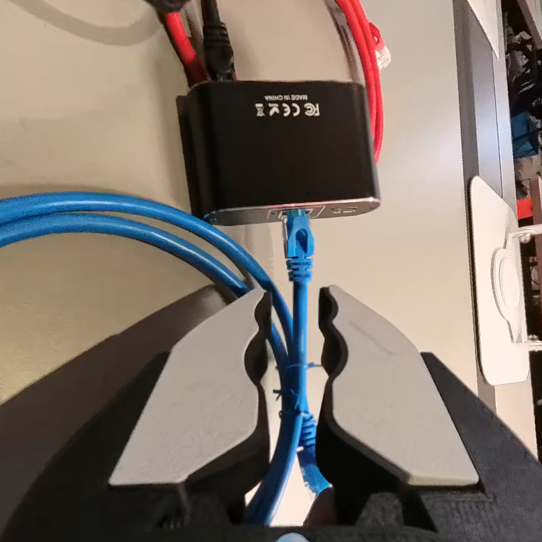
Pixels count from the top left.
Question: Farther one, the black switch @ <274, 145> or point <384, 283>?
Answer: point <384, 283>

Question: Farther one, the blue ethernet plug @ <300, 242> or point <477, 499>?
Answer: the blue ethernet plug @ <300, 242>

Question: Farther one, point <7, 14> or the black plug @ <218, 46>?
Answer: the black plug @ <218, 46>

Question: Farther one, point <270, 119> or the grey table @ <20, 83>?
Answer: point <270, 119>

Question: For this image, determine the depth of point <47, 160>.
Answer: 12.3 cm

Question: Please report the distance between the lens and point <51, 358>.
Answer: 11.0 cm

